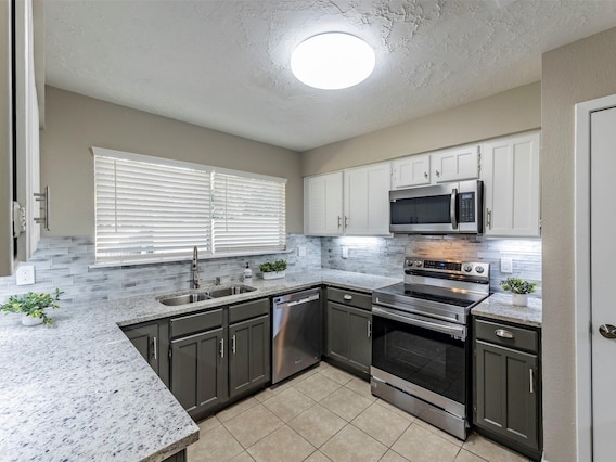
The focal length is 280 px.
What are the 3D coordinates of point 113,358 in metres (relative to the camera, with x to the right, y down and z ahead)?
(-0.90, 0.59, 1.36)

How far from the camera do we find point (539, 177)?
1945 mm

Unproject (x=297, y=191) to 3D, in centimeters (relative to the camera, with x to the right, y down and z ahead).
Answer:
(-13, -54, 385)

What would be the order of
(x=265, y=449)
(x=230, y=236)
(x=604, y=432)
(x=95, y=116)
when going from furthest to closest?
(x=230, y=236) → (x=95, y=116) → (x=265, y=449) → (x=604, y=432)

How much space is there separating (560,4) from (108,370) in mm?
2640

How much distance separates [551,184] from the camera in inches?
64.6

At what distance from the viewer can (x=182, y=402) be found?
2171 mm

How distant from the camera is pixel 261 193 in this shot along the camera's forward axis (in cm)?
347

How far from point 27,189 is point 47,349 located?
48.2 inches

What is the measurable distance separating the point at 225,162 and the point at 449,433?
3.13m

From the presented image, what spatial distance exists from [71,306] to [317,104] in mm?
2465

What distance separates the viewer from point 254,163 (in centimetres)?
335

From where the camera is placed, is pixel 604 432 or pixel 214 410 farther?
pixel 214 410

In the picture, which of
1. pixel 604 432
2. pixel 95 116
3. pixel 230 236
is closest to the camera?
pixel 604 432

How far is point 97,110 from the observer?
234 cm

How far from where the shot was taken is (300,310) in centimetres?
290

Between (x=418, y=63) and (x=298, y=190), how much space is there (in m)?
2.31

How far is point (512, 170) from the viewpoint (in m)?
2.08

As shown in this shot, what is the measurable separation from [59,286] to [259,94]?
6.78 feet

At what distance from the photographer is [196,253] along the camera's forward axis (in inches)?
110

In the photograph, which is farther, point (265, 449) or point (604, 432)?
point (265, 449)

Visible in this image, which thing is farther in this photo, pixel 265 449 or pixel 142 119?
pixel 142 119

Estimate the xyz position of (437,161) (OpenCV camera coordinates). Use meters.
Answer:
(1.19, -0.64, 2.53)
